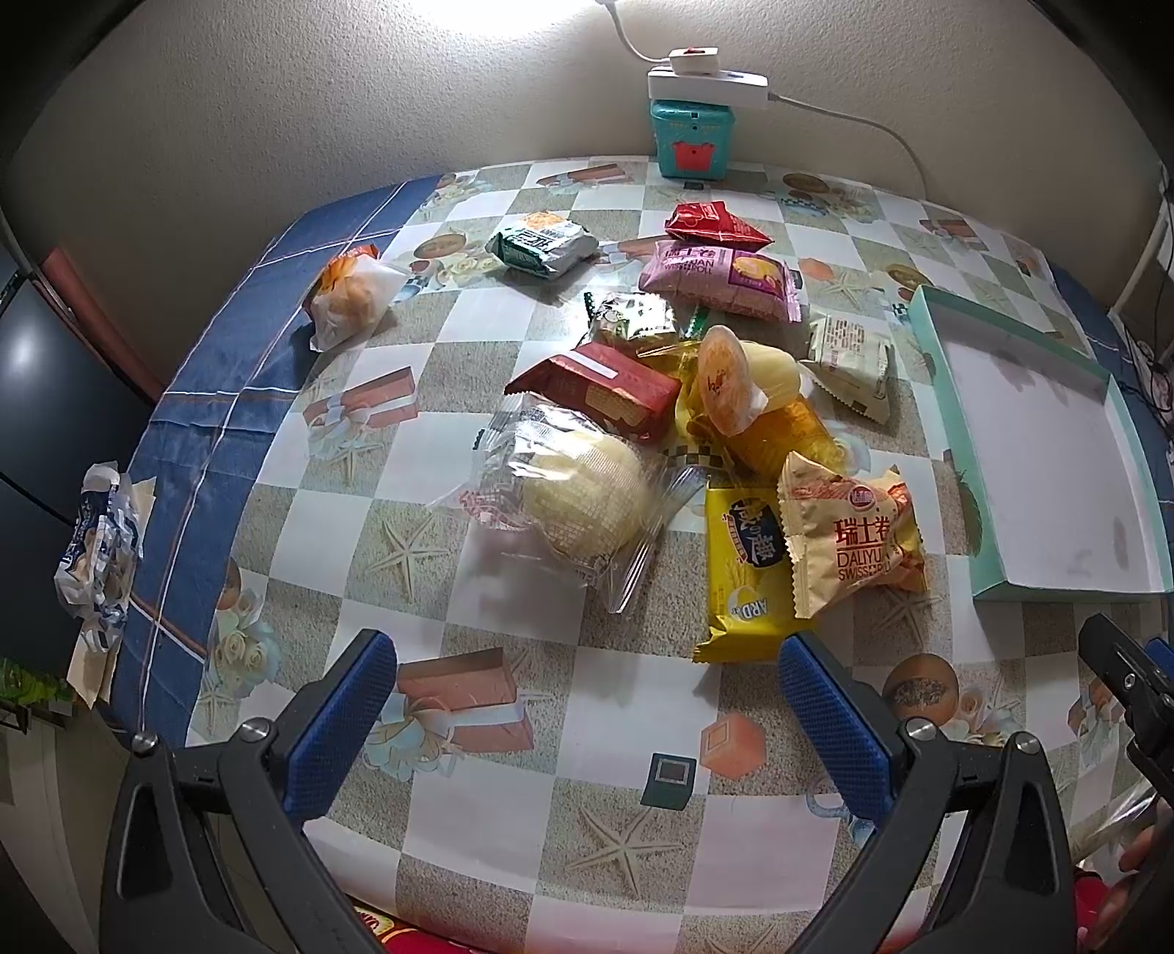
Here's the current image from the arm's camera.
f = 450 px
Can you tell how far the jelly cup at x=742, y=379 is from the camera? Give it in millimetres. Around 168 mm.
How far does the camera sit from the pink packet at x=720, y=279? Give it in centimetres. Around 25.5 cm.
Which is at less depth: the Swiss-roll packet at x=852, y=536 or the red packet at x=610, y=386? The Swiss-roll packet.
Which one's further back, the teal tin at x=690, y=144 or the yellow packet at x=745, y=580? The teal tin.
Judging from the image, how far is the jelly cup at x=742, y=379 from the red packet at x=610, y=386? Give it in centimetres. Around 6.9 cm.
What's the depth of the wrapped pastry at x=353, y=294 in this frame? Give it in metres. Around 0.294 m.
